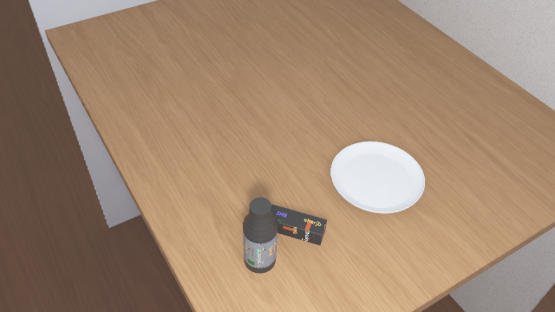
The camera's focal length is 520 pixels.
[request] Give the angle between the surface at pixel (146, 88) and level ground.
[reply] ~0 deg
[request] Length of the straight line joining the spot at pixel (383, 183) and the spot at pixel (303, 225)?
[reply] ~187 mm
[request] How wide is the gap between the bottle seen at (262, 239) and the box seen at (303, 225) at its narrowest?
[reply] ~30 mm
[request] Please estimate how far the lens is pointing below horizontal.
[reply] ~47 deg
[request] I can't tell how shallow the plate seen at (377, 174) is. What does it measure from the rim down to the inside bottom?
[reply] ~14 mm
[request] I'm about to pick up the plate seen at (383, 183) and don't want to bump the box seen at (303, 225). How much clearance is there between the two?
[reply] ~63 mm
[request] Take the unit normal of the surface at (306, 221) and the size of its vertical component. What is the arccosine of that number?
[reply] ~0 deg
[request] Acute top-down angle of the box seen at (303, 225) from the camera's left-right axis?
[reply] ~18 deg
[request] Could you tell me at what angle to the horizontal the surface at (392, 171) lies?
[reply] ~0 deg
